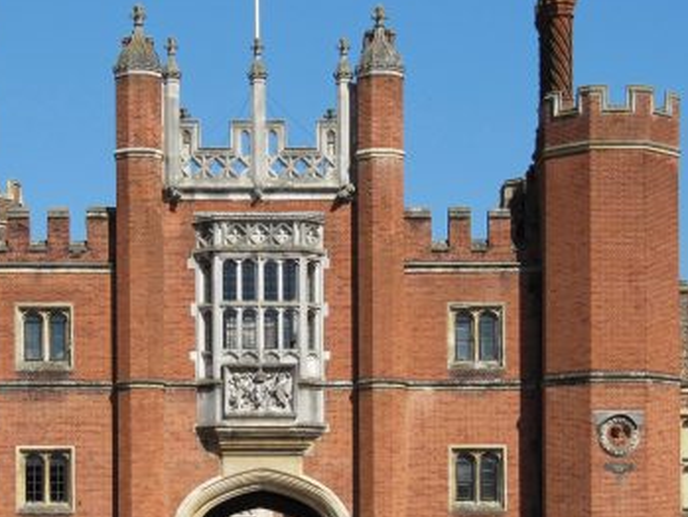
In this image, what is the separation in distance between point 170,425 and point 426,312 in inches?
209

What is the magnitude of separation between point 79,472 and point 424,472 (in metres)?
6.52

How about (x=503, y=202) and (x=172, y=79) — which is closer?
(x=172, y=79)

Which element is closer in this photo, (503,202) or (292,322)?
(292,322)

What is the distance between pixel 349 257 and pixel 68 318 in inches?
216

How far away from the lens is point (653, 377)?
46.3 meters

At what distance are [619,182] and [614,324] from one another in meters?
2.62

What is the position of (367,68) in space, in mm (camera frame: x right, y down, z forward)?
(444, -3581, 47290)

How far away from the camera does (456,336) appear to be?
47.7 meters

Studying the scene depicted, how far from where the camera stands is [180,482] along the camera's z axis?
4718cm

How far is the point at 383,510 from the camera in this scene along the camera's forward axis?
1844 inches

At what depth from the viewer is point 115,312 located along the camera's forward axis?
47.4m

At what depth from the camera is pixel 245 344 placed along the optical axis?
4726 cm

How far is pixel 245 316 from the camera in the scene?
47234mm

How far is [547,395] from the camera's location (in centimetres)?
4677

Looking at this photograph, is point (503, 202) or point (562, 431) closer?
point (562, 431)

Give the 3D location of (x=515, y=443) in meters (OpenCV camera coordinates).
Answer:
(3.24, 3.49, 47.49)

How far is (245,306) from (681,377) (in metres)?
8.35

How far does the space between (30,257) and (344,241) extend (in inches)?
235

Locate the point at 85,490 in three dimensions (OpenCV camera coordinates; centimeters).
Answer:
(-487, 437, 4715)

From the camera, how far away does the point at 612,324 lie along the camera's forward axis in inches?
1818
